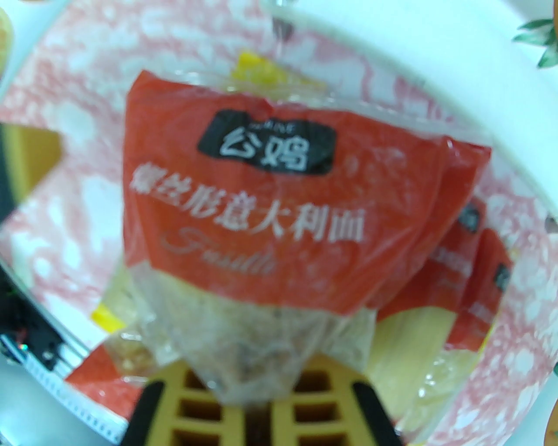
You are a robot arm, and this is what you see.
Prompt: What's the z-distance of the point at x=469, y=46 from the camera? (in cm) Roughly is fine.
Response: ~21 cm

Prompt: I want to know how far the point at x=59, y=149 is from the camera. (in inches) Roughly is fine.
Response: ~4 in

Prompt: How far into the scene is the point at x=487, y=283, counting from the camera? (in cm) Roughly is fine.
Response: ~19 cm

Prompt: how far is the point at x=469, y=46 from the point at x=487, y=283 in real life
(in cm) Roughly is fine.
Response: ~24 cm

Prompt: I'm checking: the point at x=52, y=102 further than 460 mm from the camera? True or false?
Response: False

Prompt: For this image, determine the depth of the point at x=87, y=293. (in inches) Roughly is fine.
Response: ~10 in

